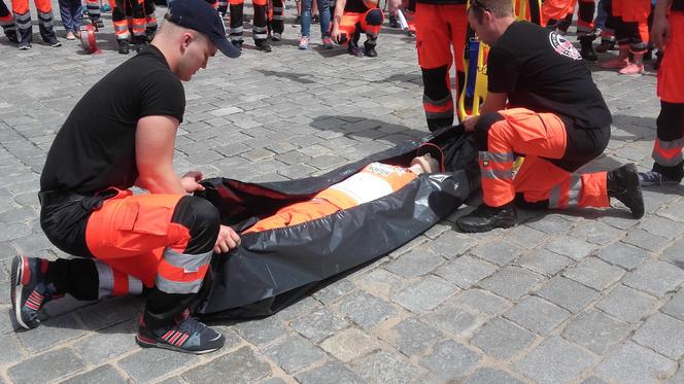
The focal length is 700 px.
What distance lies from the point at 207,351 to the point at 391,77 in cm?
541

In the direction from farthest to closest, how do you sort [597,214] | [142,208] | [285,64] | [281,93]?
[285,64], [281,93], [597,214], [142,208]

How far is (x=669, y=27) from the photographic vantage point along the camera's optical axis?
432 cm

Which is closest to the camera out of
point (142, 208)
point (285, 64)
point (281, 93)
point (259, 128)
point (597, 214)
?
point (142, 208)

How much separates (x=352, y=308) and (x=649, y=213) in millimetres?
2038

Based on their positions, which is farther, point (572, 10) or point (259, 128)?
point (572, 10)

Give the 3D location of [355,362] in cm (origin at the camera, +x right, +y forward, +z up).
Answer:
(6, 277, -68)

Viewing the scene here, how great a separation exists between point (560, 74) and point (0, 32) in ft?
31.6

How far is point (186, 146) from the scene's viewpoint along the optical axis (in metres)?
5.47

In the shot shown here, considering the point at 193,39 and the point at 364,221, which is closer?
the point at 193,39

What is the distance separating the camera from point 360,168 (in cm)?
414

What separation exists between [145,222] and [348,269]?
3.70ft

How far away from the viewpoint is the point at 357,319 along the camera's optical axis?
3.08m

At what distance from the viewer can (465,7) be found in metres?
4.93

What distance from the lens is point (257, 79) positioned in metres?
7.75

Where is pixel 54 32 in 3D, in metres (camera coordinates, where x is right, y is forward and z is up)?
(-4.03, 9.80, 2.24)

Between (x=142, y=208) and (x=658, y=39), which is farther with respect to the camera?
(x=658, y=39)

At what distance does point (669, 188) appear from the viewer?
4500mm

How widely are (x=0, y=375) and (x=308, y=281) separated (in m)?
1.31

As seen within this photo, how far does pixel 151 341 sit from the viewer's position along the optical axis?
288 cm

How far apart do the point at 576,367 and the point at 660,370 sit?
319 mm

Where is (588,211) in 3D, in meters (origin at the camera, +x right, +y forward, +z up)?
(1.46, 4.14, -0.12)

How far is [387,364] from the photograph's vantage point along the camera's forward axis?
2.75 metres
